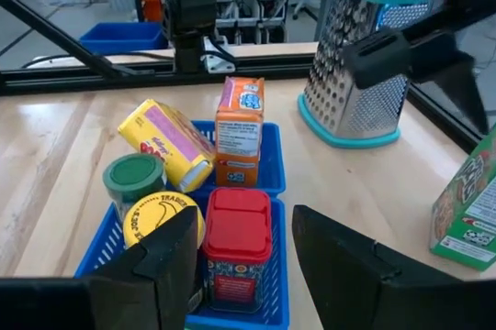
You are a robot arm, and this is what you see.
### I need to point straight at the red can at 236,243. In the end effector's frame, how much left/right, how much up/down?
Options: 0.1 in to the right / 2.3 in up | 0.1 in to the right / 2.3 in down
0.1 in to the right / 2.3 in down

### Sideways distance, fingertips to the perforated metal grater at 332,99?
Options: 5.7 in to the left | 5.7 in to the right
5.7 in to the right

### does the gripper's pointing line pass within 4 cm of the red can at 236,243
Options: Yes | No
No

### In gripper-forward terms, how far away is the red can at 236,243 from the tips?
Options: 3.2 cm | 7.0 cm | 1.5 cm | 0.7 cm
7.0 cm

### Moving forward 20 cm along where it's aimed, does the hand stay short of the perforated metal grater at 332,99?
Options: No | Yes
Yes

